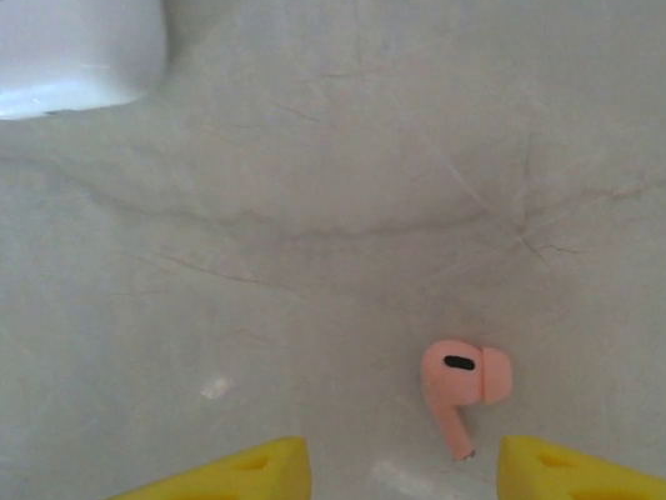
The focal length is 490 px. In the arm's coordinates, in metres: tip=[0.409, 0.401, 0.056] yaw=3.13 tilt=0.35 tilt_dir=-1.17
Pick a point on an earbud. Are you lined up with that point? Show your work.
Earbud: pixel (462, 374)
Where the gripper would land: (420, 396)
Error right in the image ~ 0.011 m
Error up in the image ~ 0.009 m
Image right, in the arm's axes = (cos(yaw), sin(yaw)) = (cos(3.13), sin(3.13)) = (-1.000, 0.012)
Image up, in the arm's axes = (-sin(yaw), cos(yaw)) = (-0.012, -1.000)
Move = error right * image right + error up * image up = 0.011 * (-1.000, 0.012) + 0.009 * (-0.012, -1.000) = (-0.011, -0.009) m
Goal = tip + move = (0.409, 0.401) + (-0.011, -0.009) = (0.398, 0.392) m
Distance to move = sqrt((-0.011)**2 + (-0.009)**2) = 0.014 m
Lined up (within 0.02 m)? 0.014 < 0.02, so yes
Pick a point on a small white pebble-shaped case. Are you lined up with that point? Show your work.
Small white pebble-shaped case: pixel (81, 36)
Where the gripper would land: (420, 396)
Error right in the image ~ -0.073 m
Error up in the image ~ 0.086 m
Image right, in the arm's axes = (cos(yaw), sin(yaw)) = (cos(3.13), sin(3.13)) = (-1.000, 0.012)
Image up, in the arm's axes = (-sin(yaw), cos(yaw)) = (-0.012, -1.000)
Move = error right * image right + error up * image up = -0.073 * (-1.000, 0.012) + 0.086 * (-0.012, -1.000) = (0.072, -0.087) m
Goal = tip + move = (0.409, 0.401) + (0.072, -0.087) = (0.481, 0.314) m
Distance to move = sqrt(0.072**2 + (-0.087)**2) = 0.113 m
Lined up (within 0.02 m)? 0.113 >= 0.02, so no
